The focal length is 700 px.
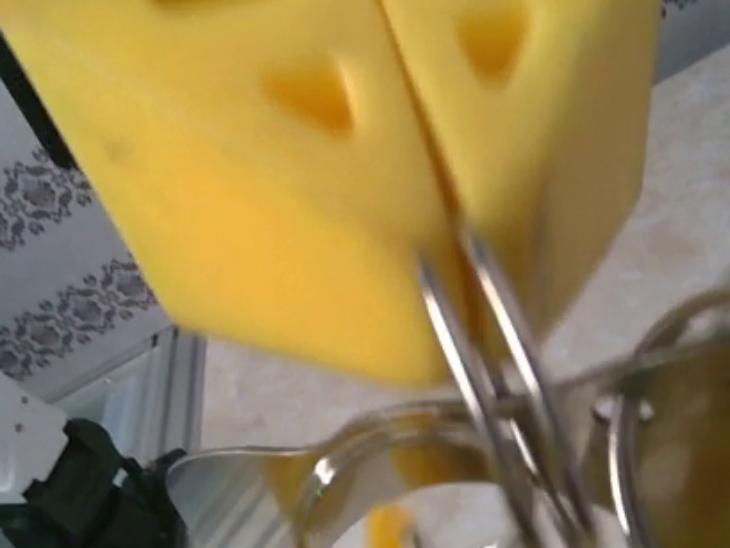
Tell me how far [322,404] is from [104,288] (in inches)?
13.01

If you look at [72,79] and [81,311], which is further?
[81,311]

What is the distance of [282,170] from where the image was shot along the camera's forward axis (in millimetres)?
43

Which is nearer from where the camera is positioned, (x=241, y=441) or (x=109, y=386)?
(x=241, y=441)

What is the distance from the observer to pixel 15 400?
0.454 m

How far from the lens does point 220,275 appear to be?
0.182ft

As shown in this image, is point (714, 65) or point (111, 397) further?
point (111, 397)

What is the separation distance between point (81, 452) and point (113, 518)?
0.061m

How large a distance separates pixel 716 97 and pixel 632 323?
0.276 m

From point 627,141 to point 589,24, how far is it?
0.046ft

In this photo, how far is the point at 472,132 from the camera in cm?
4.1

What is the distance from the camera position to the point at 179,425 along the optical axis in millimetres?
678

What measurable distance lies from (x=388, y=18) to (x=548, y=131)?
0.013 meters

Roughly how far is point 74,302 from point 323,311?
810 mm

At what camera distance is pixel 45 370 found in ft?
2.755

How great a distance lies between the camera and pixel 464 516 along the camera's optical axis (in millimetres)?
443

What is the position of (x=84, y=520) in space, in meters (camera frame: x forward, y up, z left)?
(0.485, -0.170, 0.193)

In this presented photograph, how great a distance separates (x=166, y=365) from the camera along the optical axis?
772mm

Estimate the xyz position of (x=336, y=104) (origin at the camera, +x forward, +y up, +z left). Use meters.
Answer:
(0.046, 0.011, 0.002)

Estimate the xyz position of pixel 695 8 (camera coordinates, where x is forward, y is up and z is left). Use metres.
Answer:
(0.707, 0.271, -0.336)

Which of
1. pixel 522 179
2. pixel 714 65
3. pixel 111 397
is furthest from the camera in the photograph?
pixel 111 397

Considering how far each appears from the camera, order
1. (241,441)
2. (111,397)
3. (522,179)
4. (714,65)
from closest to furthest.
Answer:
(522,179) → (241,441) → (714,65) → (111,397)

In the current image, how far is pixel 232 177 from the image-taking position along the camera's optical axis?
0.150ft
